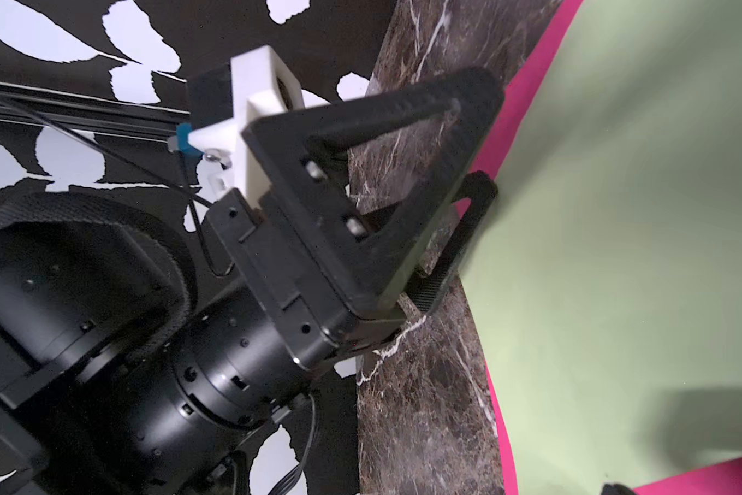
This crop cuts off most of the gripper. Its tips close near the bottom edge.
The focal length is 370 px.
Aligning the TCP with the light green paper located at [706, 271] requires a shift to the right.
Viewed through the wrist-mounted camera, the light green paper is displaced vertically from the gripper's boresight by 43 mm up.
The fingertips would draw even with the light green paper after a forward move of 33 mm.
